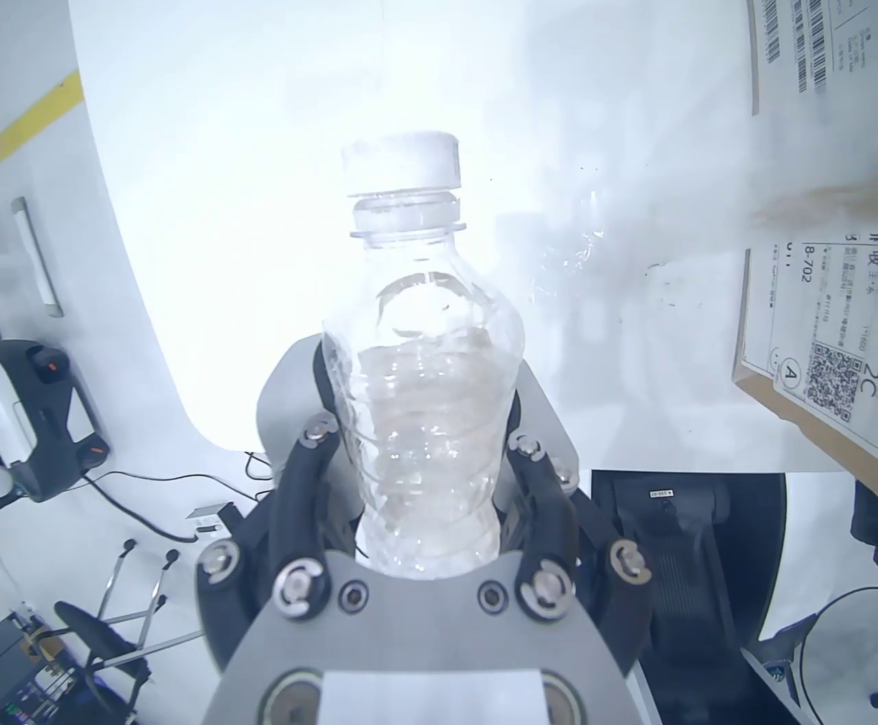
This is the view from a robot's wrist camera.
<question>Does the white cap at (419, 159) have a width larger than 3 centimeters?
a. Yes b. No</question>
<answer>b. No</answer>
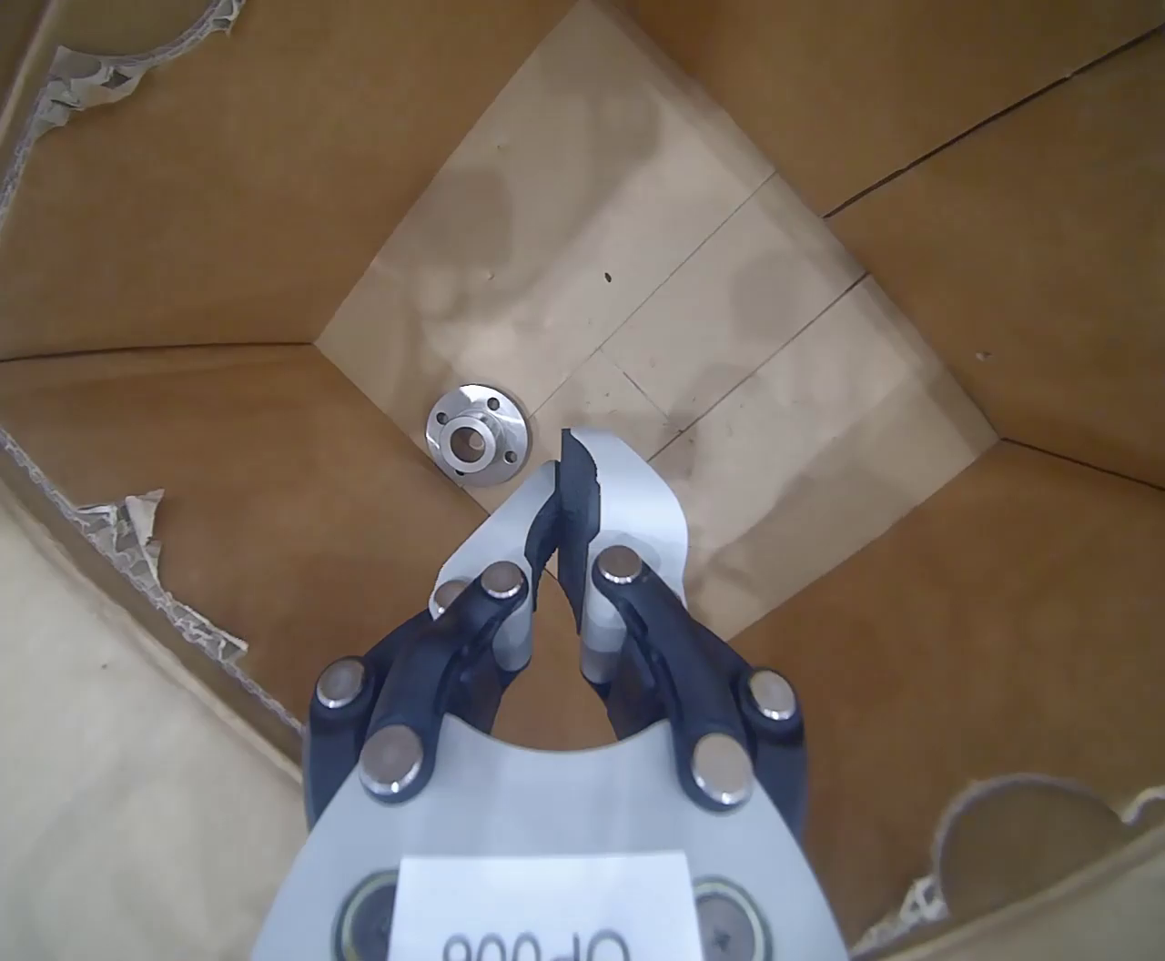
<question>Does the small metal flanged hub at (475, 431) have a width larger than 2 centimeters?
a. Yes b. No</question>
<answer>a. Yes</answer>
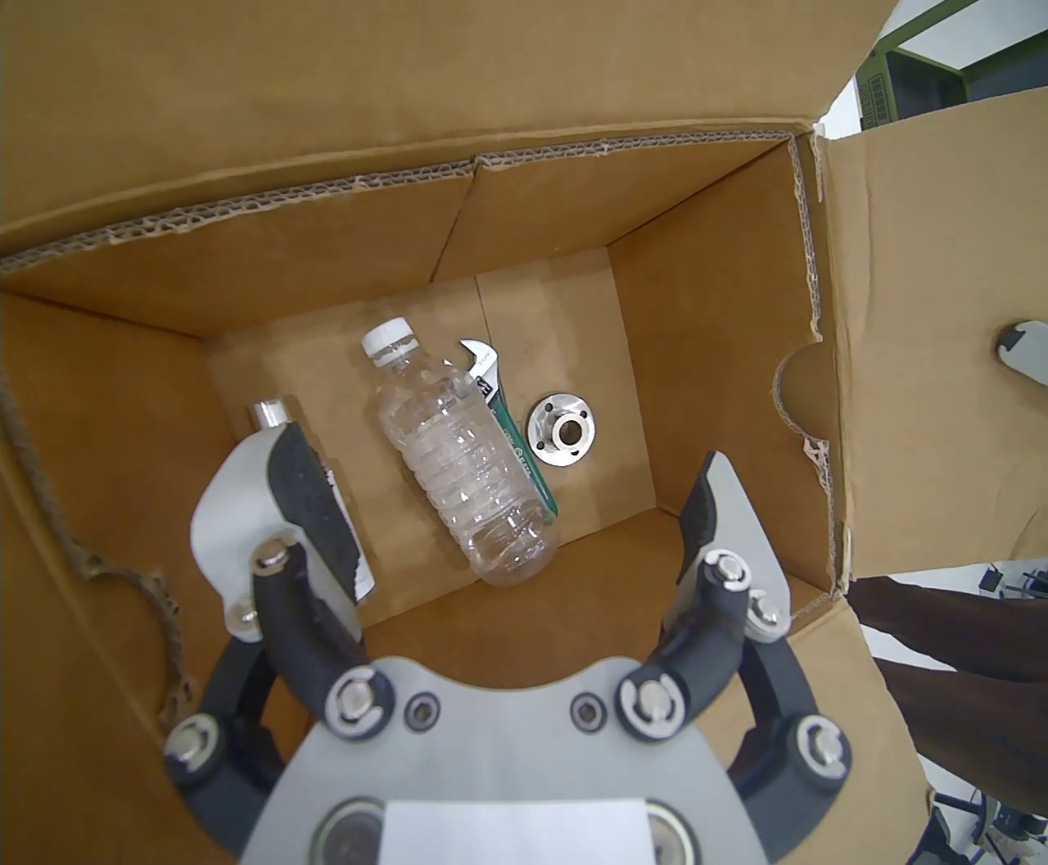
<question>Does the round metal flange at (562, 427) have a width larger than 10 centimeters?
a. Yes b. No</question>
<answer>b. No</answer>
